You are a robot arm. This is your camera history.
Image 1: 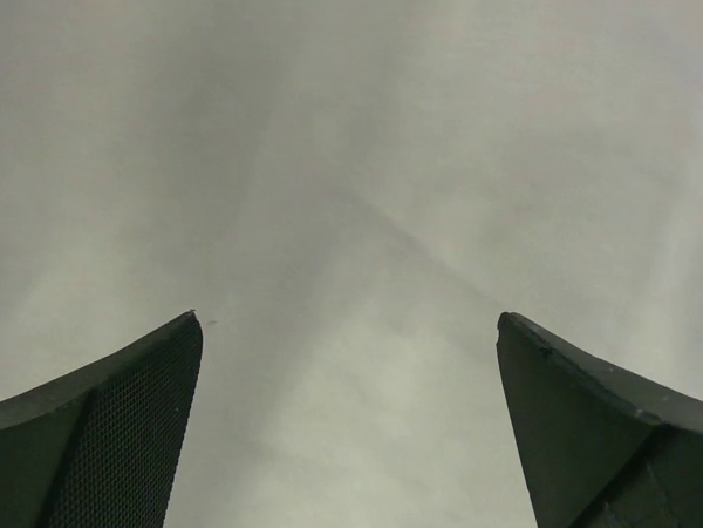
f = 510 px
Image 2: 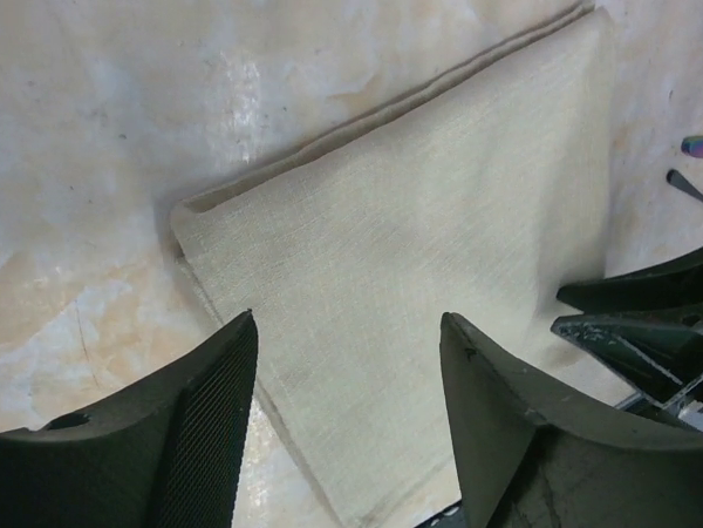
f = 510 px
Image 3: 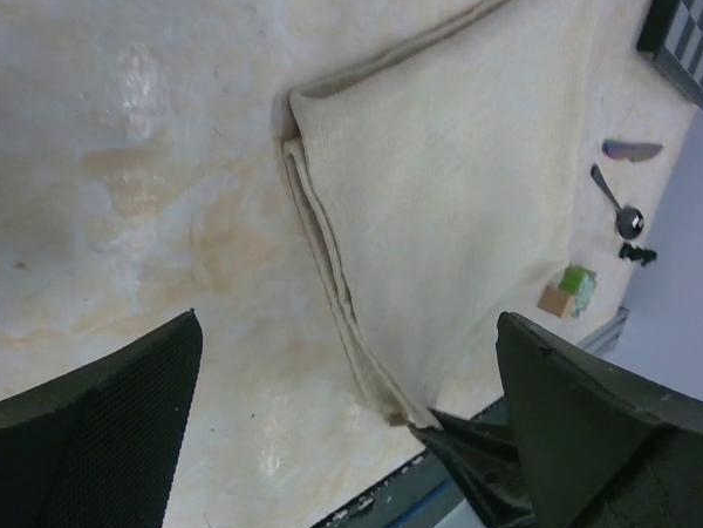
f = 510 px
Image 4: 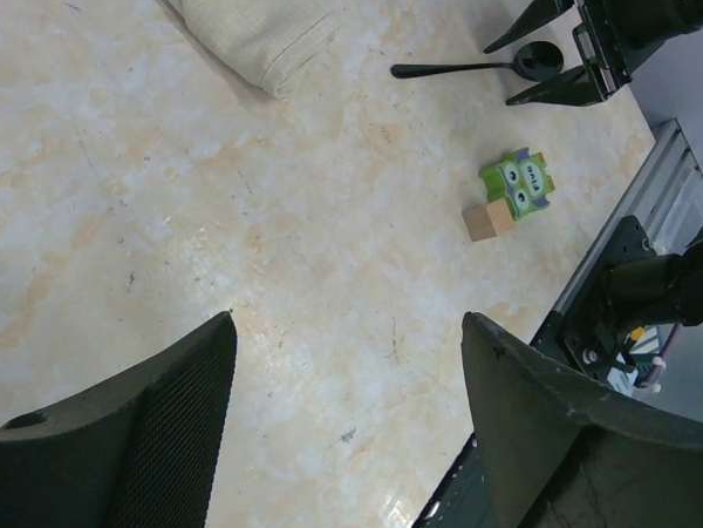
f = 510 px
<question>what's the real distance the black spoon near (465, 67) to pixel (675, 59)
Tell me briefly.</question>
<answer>Approximately 364 millimetres.</answer>
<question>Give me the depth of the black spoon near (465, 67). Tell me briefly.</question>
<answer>Approximately 427 millimetres.</answer>
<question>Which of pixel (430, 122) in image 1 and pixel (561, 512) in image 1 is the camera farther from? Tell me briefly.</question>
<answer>Pixel (430, 122) in image 1.</answer>
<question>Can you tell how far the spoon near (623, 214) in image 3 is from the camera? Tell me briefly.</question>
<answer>It's 597 millimetres away.</answer>
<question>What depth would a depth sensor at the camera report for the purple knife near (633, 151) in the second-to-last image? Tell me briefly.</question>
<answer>I'd say 544 millimetres.</answer>
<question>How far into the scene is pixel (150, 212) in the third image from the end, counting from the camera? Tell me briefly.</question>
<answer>Looks like 179 millimetres.</answer>
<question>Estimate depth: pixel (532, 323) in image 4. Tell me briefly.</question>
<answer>It's about 429 millimetres away.</answer>
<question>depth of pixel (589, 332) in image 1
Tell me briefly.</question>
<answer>The depth is 358 millimetres.</answer>
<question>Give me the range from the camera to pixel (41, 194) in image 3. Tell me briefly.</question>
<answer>147 millimetres from the camera.</answer>
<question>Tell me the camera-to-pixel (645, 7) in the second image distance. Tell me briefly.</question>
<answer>Roughly 297 millimetres.</answer>
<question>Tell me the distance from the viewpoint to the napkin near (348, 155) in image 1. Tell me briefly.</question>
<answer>About 306 millimetres from the camera.</answer>
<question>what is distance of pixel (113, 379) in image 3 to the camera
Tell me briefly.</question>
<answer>94 millimetres.</answer>
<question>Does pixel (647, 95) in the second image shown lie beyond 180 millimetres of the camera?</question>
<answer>Yes</answer>
